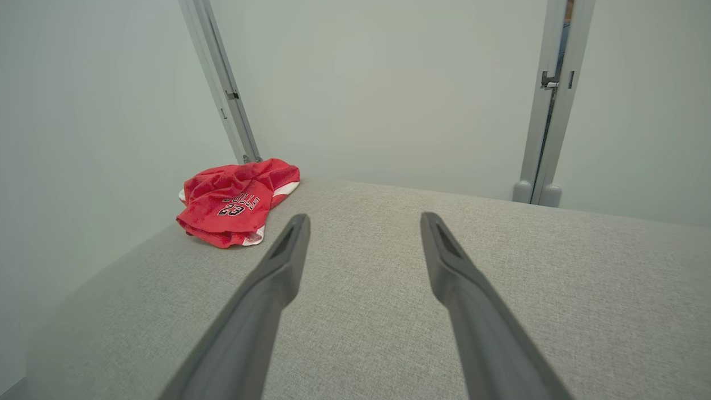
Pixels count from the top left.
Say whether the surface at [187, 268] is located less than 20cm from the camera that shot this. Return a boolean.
false
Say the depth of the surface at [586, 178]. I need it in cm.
64.4cm
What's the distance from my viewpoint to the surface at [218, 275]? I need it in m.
0.369m
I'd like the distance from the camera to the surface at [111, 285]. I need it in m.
0.397m
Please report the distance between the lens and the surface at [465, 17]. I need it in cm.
60.9cm
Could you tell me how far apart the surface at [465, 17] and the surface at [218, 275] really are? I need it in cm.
70.3cm
